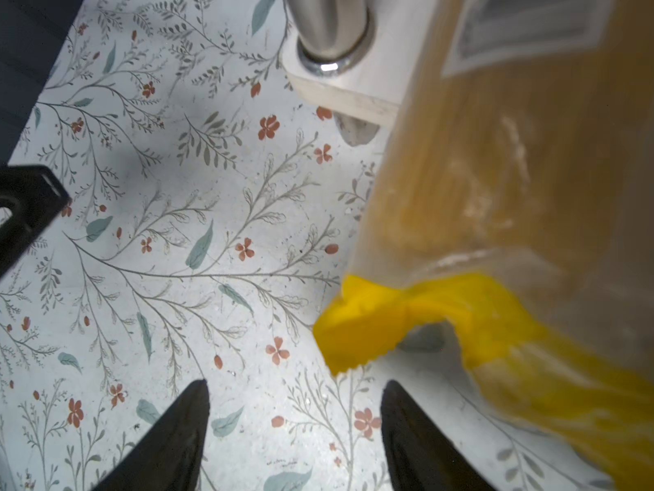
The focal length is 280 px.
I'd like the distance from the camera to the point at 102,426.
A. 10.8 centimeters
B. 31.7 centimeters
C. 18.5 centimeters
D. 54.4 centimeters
C
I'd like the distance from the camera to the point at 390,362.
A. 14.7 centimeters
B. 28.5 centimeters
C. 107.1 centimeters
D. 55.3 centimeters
A
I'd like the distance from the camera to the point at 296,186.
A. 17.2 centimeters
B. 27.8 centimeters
A
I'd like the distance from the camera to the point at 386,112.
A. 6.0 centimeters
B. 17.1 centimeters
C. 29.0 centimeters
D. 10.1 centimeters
D
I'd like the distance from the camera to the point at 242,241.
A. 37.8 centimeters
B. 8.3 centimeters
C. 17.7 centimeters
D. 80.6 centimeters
C
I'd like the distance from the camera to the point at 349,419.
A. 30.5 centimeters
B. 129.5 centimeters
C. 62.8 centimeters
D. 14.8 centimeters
D
